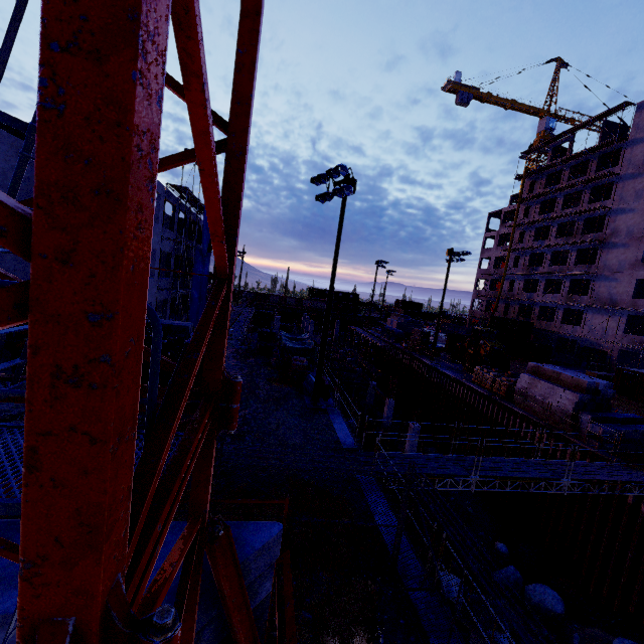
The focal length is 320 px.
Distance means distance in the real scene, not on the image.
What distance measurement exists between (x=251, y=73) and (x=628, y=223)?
167ft

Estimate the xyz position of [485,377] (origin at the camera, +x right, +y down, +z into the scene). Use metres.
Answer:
(12.58, 4.30, 24.77)

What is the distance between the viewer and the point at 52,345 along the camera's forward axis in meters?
0.71

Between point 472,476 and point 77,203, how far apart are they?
1386 centimetres

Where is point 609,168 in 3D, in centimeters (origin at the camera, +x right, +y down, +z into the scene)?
(3443, -1839, 3859)

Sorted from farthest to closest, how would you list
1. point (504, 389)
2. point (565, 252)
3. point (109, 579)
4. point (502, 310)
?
point (502, 310)
point (565, 252)
point (504, 389)
point (109, 579)

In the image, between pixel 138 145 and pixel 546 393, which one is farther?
pixel 546 393

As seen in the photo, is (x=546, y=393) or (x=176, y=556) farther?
(x=546, y=393)

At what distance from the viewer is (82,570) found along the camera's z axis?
0.79 metres

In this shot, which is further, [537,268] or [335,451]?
[537,268]

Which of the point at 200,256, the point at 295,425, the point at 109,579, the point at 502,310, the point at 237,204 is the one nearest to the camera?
the point at 109,579

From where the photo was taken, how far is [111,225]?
699 mm

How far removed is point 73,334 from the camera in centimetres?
72

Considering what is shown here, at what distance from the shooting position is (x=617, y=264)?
125 ft

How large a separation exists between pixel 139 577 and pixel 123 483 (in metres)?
0.74

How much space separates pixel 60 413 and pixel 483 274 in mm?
66866

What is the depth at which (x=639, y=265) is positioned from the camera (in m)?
35.8

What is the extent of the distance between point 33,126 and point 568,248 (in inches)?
2124

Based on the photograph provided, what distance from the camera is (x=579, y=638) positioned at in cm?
1259

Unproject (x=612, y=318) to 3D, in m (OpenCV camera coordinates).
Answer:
(34.17, -0.41, 37.91)

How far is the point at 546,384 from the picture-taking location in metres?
19.2

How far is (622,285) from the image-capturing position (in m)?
37.3

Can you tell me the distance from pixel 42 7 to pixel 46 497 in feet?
3.40
